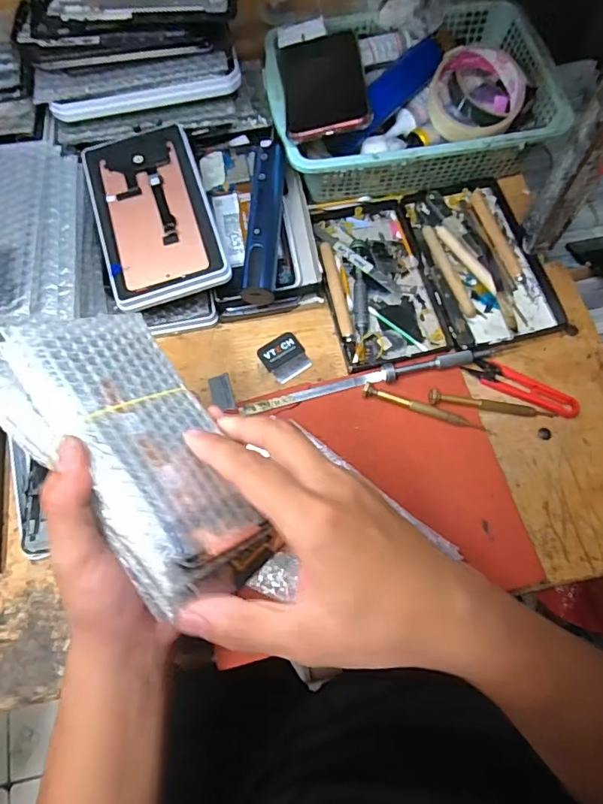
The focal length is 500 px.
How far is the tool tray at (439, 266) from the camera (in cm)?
48.0
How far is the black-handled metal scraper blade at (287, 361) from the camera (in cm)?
46.6
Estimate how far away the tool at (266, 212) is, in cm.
45.9
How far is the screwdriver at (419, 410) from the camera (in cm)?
42.9
